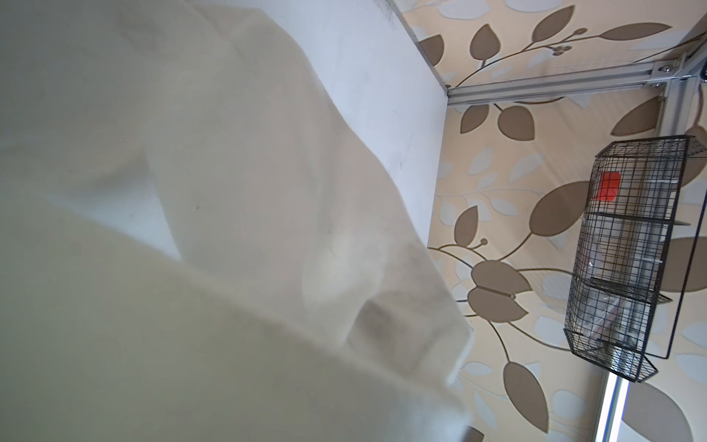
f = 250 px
**How far does the spot at pixel (453, 277) lie from the point of view of this shot? Answer in m. Number only.**
0.70

**Could you estimate how far the spot at pixel (495, 136) is from the camera? Answer in m. Number only.**
0.63

**Estimate depth: the spot at pixel (491, 14). Answer in m. Number only.**
0.39

